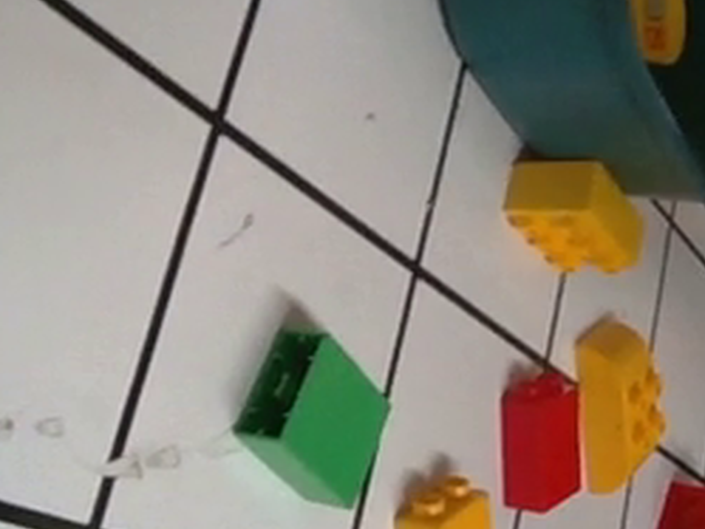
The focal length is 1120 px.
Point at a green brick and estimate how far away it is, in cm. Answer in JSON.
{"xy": [312, 420], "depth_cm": 27.9}
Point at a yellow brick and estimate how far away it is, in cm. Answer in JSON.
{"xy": [445, 521], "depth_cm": 33.1}
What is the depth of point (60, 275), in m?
0.235
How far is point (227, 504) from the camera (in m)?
0.277
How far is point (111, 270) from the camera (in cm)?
24.7
